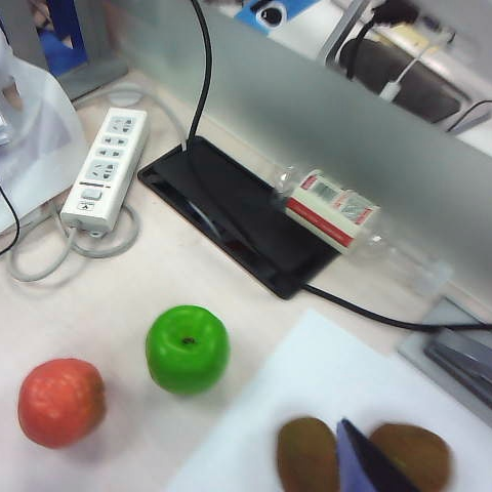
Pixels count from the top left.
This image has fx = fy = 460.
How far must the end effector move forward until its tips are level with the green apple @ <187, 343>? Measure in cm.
24.2
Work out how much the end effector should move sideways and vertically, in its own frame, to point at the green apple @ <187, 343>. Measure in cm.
left: 0.6; down: 20.7
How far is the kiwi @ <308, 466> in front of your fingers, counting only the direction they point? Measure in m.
0.165
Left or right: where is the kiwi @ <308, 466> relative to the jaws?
right
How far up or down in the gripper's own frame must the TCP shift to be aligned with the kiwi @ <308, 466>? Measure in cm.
down: 26.3
